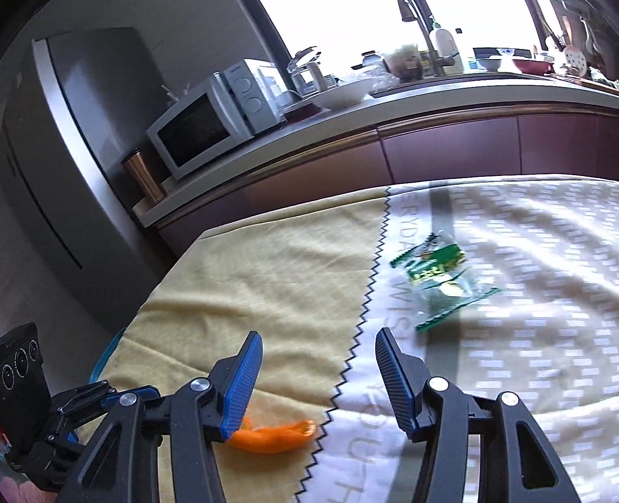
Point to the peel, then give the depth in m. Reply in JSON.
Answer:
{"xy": [274, 439], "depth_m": 0.120}

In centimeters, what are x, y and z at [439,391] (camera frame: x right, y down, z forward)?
(4.2, 4.4, 6.5)

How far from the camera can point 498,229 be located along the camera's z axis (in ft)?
0.606

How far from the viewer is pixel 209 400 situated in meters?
0.071

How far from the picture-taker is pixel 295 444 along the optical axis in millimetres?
117

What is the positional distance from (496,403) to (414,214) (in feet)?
0.740

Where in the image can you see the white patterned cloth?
(545, 318)

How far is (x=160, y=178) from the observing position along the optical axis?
79.2 cm

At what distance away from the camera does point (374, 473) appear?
9.6 centimetres

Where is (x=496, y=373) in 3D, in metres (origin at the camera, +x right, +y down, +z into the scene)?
(0.110, 0.069, 0.107)

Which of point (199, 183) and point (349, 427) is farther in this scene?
point (199, 183)

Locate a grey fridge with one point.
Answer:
(66,152)

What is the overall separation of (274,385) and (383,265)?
0.136m

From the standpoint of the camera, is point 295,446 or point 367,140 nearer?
point 295,446

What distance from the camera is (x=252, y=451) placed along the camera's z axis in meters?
0.123

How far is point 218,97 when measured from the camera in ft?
2.003

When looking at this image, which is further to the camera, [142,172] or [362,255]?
[142,172]

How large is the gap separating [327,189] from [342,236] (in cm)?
33.6

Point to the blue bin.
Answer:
(104, 360)

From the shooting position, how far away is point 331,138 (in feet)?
1.699

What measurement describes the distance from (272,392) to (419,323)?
11.7 centimetres
